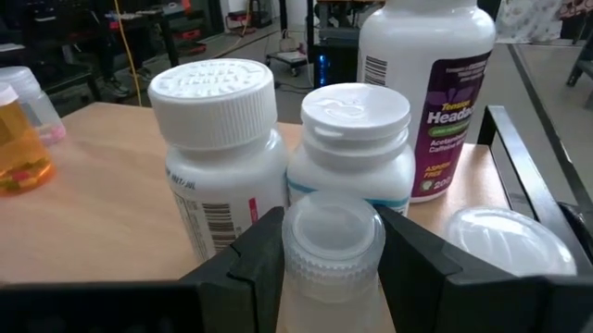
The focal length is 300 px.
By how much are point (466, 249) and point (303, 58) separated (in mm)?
3333

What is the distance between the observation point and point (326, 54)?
2.45m

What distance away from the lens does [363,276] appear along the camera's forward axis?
8.8 centimetres

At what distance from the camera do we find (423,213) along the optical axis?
170 millimetres

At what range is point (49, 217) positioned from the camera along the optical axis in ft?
0.60

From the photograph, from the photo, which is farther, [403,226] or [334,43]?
[334,43]

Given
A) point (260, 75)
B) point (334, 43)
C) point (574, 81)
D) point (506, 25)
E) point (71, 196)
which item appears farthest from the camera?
point (506, 25)

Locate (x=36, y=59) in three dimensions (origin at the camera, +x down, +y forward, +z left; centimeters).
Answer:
(-59.7, 165.7, 148.8)

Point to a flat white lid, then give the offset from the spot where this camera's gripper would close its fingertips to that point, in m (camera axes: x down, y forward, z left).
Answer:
[505,241], offset (0.002, -0.027, -0.045)

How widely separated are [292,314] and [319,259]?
0.03 metres

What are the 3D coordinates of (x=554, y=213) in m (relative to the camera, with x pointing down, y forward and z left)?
(0.020, 0.126, -0.107)

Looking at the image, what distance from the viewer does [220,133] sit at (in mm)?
97

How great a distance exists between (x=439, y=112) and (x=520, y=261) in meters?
0.08

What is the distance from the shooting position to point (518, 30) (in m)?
3.63

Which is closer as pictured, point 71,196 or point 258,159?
point 258,159

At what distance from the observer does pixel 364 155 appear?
0.345 ft

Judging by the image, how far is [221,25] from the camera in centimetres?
421.2

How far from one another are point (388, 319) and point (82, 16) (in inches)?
90.38
